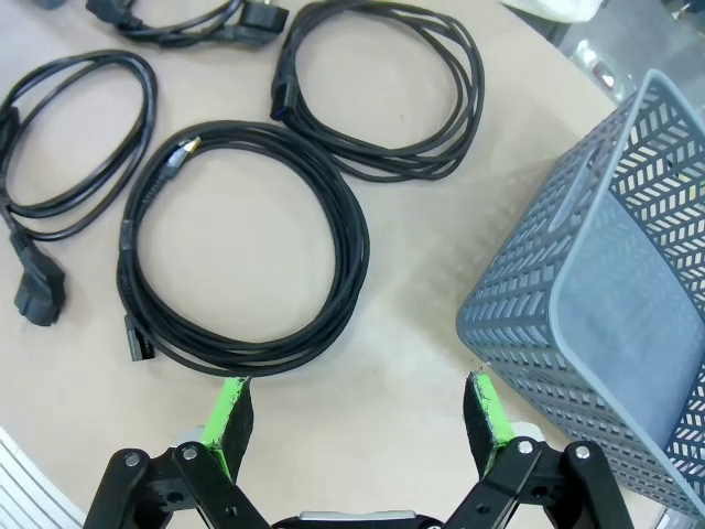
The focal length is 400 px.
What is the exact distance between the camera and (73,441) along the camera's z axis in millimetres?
216

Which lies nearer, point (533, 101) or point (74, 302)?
point (74, 302)

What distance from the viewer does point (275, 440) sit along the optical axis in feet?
0.79

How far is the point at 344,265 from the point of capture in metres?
0.25

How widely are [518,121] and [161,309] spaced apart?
0.31 m

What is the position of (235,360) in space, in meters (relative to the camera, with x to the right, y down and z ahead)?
(-0.072, 0.054, 0.235)

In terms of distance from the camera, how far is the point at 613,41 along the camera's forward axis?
1222 millimetres

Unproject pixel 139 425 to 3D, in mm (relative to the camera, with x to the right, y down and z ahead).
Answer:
(-142, 103, 227)

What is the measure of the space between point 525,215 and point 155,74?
0.31m

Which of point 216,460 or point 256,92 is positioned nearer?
point 216,460

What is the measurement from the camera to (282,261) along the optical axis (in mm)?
258

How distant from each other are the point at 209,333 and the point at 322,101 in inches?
7.20

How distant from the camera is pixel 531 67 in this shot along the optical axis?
0.32m

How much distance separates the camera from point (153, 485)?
8.2cm

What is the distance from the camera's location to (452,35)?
0.28 metres

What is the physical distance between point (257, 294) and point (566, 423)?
0.752ft

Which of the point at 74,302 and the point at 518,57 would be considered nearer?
the point at 74,302
